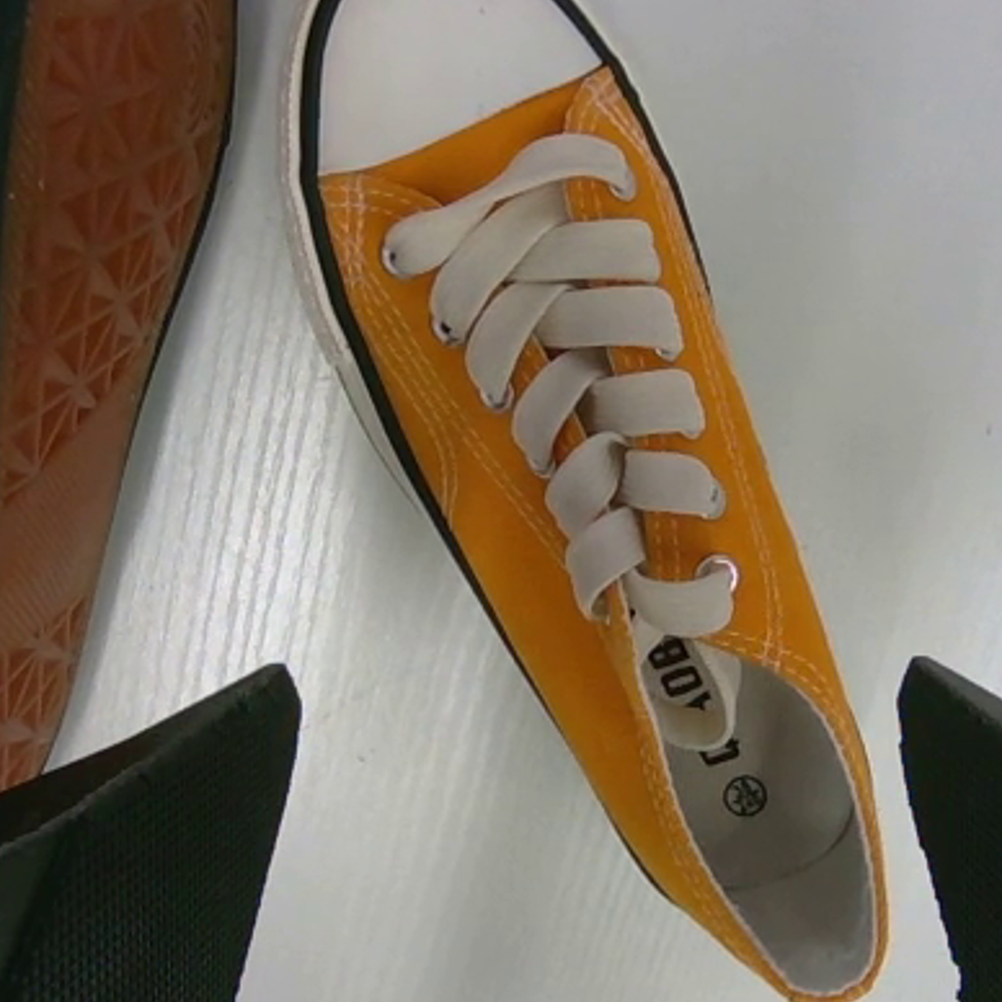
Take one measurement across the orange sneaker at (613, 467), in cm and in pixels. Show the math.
Physical size: about 7.4 cm
Edge pixels: (438, 526), (749, 423)
Size in the image = sqrt((749 - 438)^2 + (526 - 423)^2) = 328 px
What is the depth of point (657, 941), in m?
0.292
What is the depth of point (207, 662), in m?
0.259
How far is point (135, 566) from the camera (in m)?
0.252
